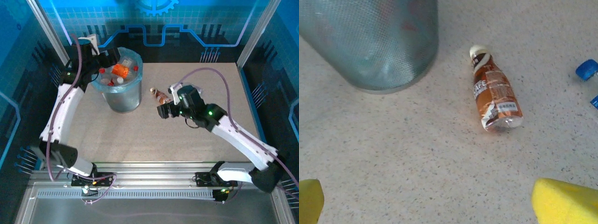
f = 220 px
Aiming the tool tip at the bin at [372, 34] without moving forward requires 66 millimetres to the left and 35 millimetres up.
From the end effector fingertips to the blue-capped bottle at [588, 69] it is 370 millimetres.
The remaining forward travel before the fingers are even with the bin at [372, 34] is 216 millimetres.
